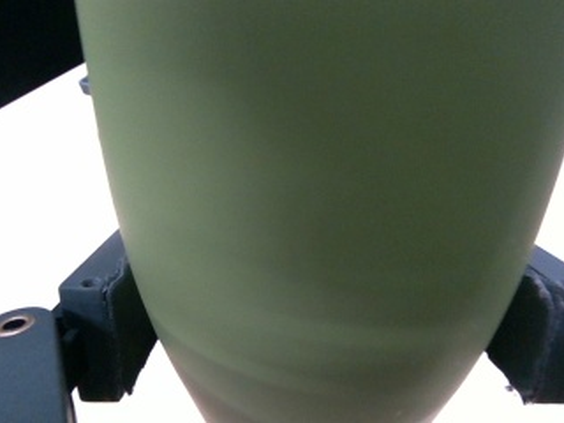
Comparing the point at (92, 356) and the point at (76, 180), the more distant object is the point at (76, 180).
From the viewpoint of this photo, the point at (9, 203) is 13.5 in away.
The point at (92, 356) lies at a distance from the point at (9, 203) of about 13.7 in.
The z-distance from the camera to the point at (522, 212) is 2.1 in.
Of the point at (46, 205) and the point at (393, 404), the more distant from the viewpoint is the point at (46, 205).
